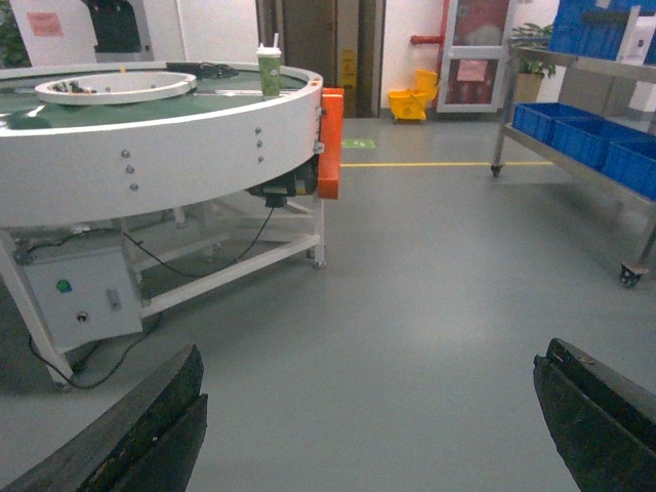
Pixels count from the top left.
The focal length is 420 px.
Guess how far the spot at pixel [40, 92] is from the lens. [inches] About 59.2 in.
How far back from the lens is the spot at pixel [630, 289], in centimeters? About 189.4 cm.
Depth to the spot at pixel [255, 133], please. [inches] About 49.4 in.
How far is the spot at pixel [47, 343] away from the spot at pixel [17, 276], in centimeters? About 25.1 cm.
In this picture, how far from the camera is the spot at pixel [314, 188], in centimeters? About 168.7 cm.
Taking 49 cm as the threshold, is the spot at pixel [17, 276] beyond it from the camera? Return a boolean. True
